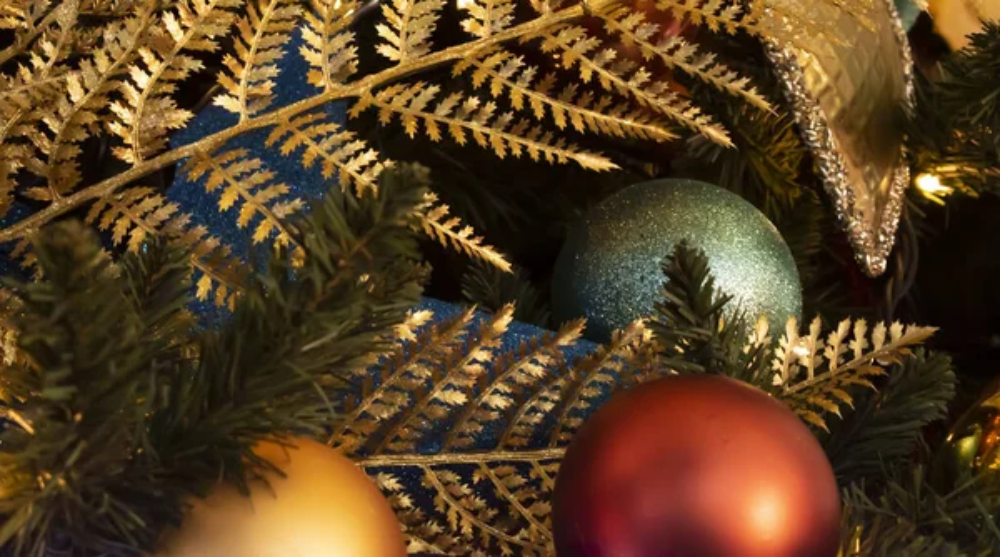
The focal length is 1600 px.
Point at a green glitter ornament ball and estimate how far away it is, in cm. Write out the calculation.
Position in the image: (649, 235)
Endpoints: (555, 265), (785, 245)
Span in pixels = sqrt((785 - 555)^2 + (265 - 245)^2) = 231 px
True span ≈ 7.5 cm
Distance = focal length * true span / span in pixels = 1600 * 7.5 / 231 = 51.9 cm
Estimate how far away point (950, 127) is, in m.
0.556
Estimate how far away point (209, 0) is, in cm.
39.0
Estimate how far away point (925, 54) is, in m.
0.655
